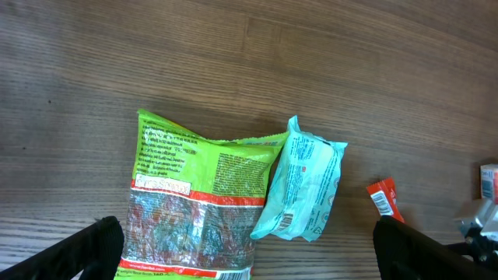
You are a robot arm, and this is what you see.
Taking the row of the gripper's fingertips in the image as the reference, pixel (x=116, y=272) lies below it.
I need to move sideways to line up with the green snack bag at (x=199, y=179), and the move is 0.045 metres to the left.
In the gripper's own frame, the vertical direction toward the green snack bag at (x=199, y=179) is down.
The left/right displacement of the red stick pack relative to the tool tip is 0.161 metres to the right.
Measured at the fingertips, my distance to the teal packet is 0.164 metres.
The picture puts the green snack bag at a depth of 0.229 metres.
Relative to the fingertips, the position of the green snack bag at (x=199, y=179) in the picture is higher.
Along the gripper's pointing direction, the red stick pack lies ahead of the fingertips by 0.178 metres.
